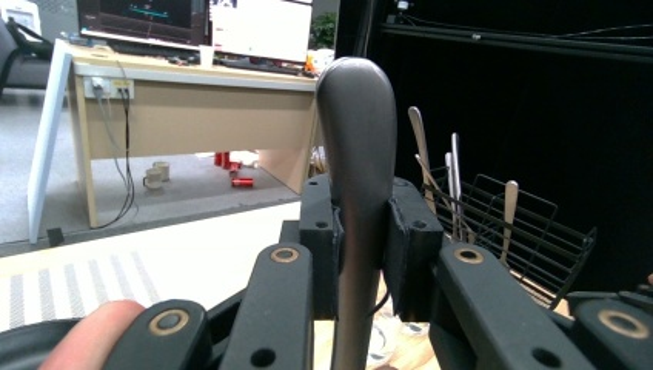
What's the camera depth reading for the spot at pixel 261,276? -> 6.4 centimetres.
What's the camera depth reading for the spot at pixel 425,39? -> 139.0 centimetres.
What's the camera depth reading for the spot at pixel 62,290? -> 35.4 centimetres.
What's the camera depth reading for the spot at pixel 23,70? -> 284.9 centimetres.
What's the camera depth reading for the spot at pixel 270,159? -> 246.3 centimetres.
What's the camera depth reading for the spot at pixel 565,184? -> 105.4 centimetres.
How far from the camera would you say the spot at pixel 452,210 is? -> 47.6 centimetres.
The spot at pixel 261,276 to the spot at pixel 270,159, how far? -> 244.0 centimetres.
